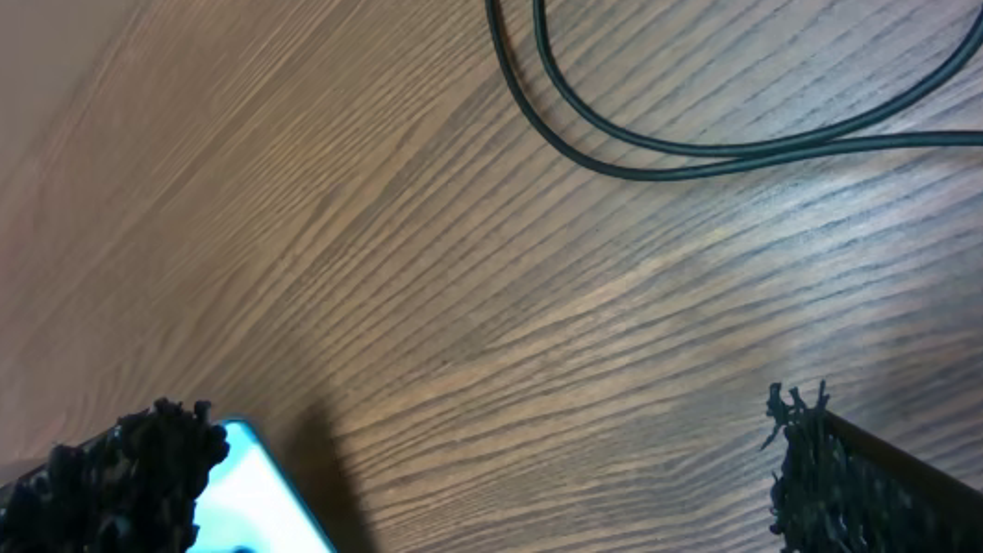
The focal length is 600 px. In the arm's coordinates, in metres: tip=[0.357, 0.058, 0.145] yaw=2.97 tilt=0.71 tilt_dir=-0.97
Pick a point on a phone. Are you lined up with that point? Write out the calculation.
Phone: pixel (254, 518)
Going straight down, the gripper lands at: (717, 330)
Offset right in the image ~ -0.219 m
Offset up in the image ~ -0.106 m
Image right, in the arm's axes = (cos(yaw), sin(yaw)) = (cos(2.97), sin(2.97)) = (-0.985, 0.171)
Image up, in the arm's axes = (-sin(yaw), cos(yaw)) = (-0.171, -0.985)
Move = offset right * image right + offset up * image up = -0.219 * (-0.985, 0.171) + (-0.106) * (-0.171, -0.985) = (0.234, 0.067) m
Target = tip + move = (0.357, 0.058) + (0.234, 0.067) = (0.591, 0.125) m
Distance to move = sqrt(0.234**2 + 0.067**2) = 0.243 m
Lined up (within 0.02 m)? 0.243 >= 0.02, so no
